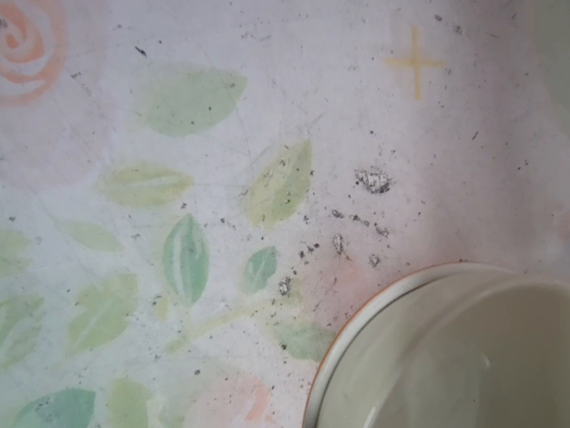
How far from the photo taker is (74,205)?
16.3 cm

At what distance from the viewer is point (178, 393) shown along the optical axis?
15.8 cm

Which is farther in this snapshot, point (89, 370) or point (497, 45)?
point (497, 45)

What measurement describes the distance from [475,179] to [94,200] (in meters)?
0.18

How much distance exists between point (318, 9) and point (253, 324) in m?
0.14

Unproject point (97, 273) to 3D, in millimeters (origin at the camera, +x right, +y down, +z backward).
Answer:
(-79, 26, -161)

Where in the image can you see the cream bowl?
(519, 364)

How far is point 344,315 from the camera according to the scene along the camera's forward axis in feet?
0.54

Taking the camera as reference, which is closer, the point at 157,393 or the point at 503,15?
the point at 157,393

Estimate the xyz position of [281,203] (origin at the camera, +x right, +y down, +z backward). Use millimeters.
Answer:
(-1, -3, -168)

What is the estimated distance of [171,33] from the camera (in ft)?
0.56

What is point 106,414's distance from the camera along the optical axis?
0.16 m

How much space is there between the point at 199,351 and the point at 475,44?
7.85 inches

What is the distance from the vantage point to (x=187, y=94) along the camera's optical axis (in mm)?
170

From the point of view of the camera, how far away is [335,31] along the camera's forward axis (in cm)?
17.7

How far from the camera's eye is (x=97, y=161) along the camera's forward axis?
0.543 feet

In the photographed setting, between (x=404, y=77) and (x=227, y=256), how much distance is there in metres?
0.12
